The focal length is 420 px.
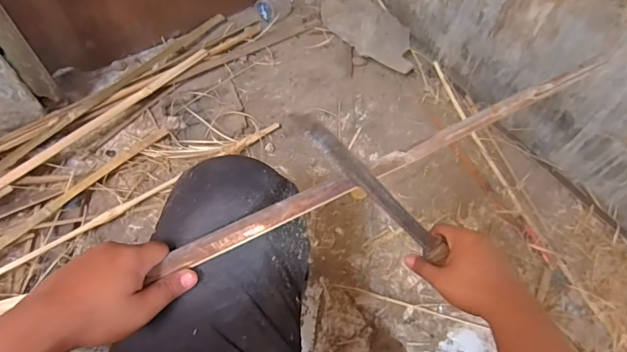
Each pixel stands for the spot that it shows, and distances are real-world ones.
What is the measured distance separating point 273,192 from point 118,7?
0.79 metres

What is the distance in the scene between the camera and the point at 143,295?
36.6cm

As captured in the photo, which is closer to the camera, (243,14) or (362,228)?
(362,228)

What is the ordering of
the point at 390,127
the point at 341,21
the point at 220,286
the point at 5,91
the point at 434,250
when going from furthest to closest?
the point at 341,21, the point at 390,127, the point at 5,91, the point at 434,250, the point at 220,286

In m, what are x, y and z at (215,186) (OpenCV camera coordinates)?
(-0.103, 0.011, 0.439)

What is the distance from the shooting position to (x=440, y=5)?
1.03 metres

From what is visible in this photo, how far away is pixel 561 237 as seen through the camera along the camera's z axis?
90.7cm

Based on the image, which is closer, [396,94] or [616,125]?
[616,125]

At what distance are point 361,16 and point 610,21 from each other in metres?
0.57

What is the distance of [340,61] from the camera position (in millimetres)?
1134

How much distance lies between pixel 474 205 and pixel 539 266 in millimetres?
178

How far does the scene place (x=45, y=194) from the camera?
0.89m

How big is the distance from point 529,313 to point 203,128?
0.80 m

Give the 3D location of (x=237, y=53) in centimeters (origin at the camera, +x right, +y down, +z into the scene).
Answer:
(-20.4, -32.7, 111.5)

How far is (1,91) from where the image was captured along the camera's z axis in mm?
827

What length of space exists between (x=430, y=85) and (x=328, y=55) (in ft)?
0.94

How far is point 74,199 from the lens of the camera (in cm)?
87.6

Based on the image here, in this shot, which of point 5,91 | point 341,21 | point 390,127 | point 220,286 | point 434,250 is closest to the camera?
point 220,286

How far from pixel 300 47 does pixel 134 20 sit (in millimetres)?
424

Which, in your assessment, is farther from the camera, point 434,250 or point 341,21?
point 341,21

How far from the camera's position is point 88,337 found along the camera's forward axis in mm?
335

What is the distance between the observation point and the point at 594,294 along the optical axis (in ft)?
2.73

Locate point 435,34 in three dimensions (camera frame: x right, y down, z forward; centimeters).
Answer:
(32.0, -37.1, 109.8)
